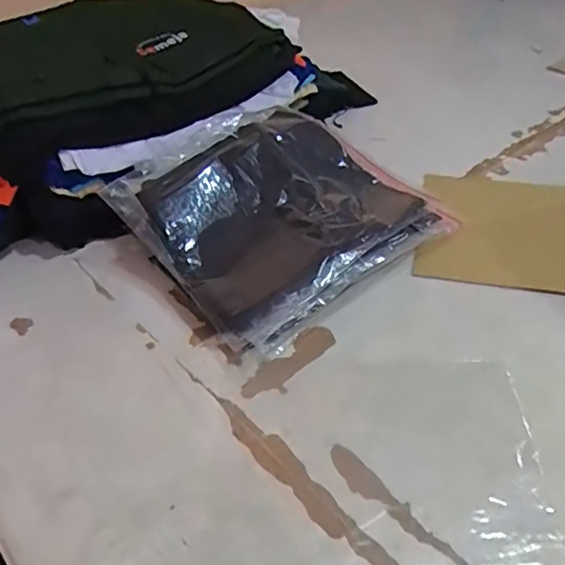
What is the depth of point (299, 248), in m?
0.657
